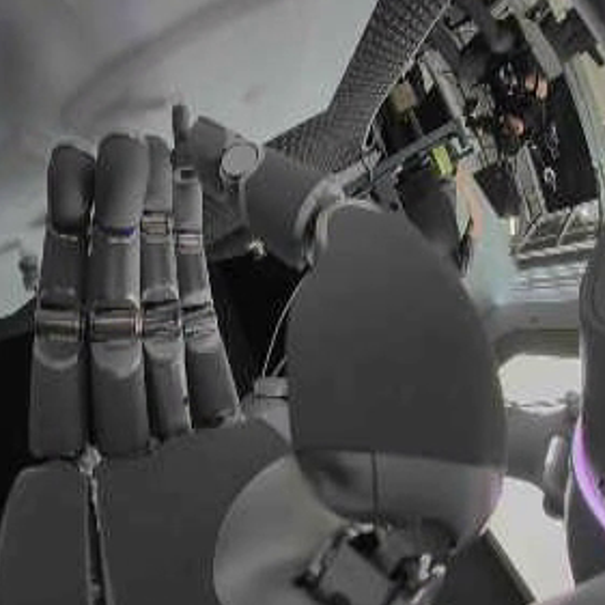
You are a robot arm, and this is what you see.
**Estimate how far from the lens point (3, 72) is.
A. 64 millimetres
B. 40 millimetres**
B

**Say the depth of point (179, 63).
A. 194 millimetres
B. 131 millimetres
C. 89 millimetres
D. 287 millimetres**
C

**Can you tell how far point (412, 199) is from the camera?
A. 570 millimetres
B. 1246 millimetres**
B

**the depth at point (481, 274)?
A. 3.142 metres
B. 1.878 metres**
A

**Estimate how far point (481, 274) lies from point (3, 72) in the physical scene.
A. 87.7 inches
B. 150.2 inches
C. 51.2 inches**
B

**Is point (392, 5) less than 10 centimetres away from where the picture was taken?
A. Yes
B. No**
B

